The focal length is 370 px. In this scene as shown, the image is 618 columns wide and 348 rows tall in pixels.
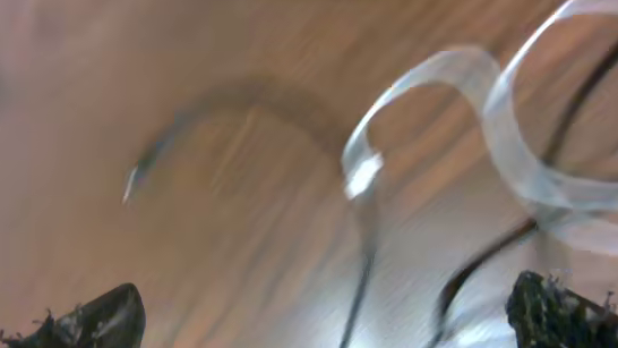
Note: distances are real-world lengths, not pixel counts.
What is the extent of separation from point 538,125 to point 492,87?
3.7 centimetres

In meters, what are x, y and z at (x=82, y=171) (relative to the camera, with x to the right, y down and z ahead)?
(-0.178, -0.002, 0.290)

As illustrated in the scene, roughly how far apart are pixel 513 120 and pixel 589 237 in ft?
0.29

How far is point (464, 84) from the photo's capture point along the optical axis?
233 mm

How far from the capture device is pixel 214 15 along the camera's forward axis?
0.26 m

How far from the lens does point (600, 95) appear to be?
220 millimetres

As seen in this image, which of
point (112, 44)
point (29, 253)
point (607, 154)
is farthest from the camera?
point (29, 253)

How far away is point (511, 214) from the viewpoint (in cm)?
23.6

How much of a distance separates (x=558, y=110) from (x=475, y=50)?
6.3 centimetres

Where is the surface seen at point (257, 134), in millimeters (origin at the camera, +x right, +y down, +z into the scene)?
(-36, -28, 261)

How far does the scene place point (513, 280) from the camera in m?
0.24

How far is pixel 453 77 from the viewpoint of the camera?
9.20 inches

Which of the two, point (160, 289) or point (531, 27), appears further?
point (160, 289)

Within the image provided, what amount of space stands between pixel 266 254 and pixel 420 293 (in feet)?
0.37

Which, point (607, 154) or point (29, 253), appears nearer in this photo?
point (607, 154)

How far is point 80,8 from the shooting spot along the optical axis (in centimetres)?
27.4

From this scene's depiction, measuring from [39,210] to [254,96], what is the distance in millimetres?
205

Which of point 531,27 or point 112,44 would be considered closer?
point 531,27

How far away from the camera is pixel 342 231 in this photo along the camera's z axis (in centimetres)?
25.8

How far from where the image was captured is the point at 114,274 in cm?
29.5

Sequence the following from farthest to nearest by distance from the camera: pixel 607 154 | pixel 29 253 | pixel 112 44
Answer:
pixel 29 253, pixel 112 44, pixel 607 154

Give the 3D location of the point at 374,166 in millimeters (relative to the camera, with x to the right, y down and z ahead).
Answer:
(44, -5, 249)

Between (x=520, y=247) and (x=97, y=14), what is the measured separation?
33.9 centimetres
